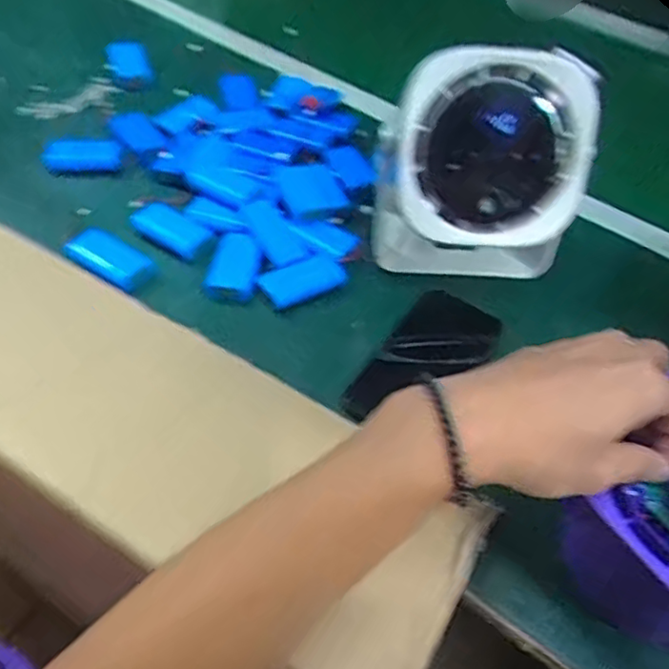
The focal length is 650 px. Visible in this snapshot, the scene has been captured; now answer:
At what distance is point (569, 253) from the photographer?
61.8cm

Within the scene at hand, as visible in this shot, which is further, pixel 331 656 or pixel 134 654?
pixel 331 656

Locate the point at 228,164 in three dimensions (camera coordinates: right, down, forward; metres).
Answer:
(-0.107, -0.171, 0.652)

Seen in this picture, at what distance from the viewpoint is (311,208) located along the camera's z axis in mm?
592

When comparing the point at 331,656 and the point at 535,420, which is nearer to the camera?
the point at 535,420

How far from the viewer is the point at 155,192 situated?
0.627 metres

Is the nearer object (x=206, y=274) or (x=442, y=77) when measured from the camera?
(x=442, y=77)

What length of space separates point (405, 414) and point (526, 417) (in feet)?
0.181

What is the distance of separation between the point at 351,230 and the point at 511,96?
0.186m

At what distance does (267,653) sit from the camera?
28.1 cm

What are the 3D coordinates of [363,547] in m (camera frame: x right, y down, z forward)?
(0.013, 0.093, 0.284)

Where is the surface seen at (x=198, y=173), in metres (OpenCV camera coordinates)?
(-0.132, -0.156, 0.629)

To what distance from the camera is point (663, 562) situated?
32.4 centimetres

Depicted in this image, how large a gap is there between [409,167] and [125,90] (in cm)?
42.3

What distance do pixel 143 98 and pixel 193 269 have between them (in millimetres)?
294

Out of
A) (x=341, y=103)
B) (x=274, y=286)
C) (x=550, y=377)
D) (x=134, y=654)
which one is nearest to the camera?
(x=134, y=654)

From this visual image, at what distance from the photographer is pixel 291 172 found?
61.7 cm

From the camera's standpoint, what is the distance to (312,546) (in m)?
0.287

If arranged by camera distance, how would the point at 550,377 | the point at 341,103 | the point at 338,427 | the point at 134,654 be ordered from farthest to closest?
the point at 341,103, the point at 338,427, the point at 550,377, the point at 134,654

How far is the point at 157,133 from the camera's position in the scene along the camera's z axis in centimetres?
67.6

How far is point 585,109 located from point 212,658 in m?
0.444

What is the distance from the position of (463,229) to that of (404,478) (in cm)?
28.2

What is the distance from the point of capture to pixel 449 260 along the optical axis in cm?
56.3
